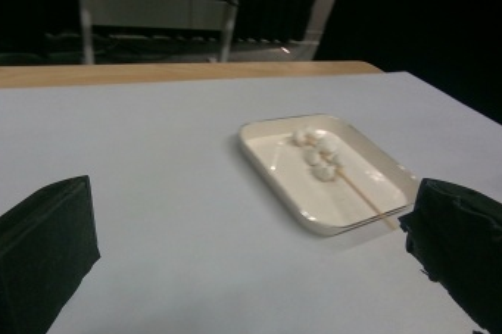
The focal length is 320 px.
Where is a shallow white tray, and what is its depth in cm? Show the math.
Location: (336, 205)
Opposite edges: (260, 122), (380, 217)
Size in pixels = sqrt((380 - 260)^2 + (217 - 122)^2) = 153 px
True size ≈ 15.3 cm
Depth = focal length * true size / size in pixels = 320 * 15.3 / 153 = 32.0 cm
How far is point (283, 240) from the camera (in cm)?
25.3
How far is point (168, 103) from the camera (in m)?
0.378
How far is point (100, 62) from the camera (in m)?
1.739
